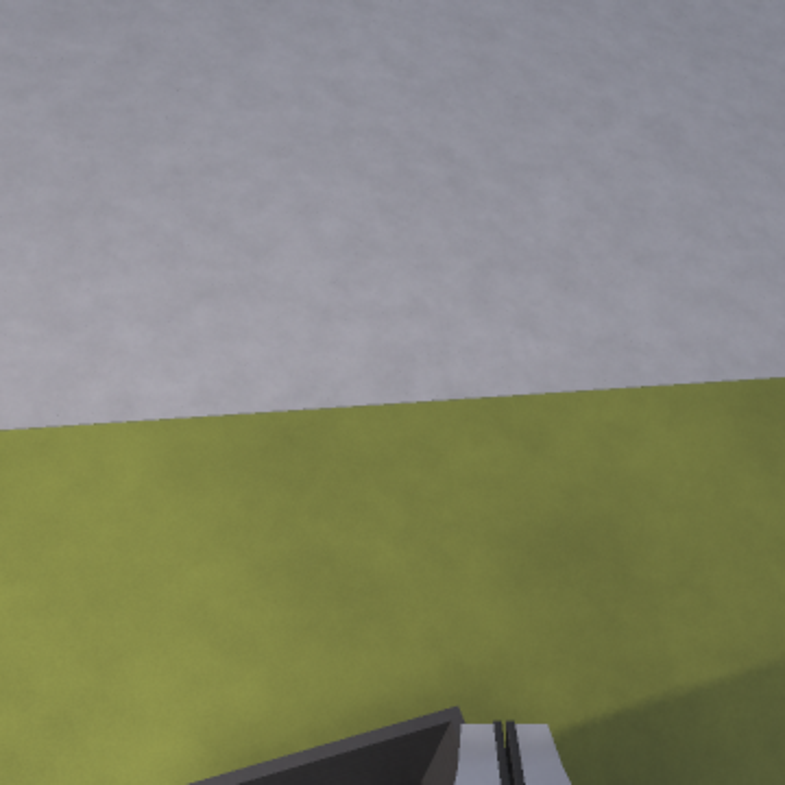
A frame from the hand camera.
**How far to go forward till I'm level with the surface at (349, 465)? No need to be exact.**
0.28 m.

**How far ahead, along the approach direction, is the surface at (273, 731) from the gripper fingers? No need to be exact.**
0.19 m.

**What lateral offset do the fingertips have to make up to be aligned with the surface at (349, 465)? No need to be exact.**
Left: 0.04 m.

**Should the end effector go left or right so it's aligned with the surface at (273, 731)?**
Left.

